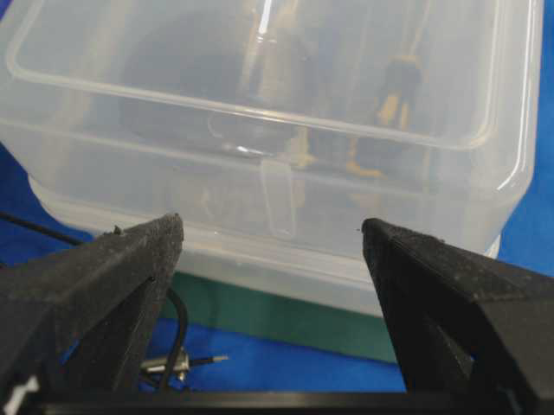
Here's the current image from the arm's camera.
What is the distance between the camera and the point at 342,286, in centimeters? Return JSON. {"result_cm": 21.8}
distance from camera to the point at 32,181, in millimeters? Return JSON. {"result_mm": 212}
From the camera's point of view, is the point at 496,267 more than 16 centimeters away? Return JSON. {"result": false}
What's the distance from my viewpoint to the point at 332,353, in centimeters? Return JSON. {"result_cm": 27.0}
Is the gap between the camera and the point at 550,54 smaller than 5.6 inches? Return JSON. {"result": false}
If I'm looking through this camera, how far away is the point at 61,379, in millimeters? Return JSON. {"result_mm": 94}
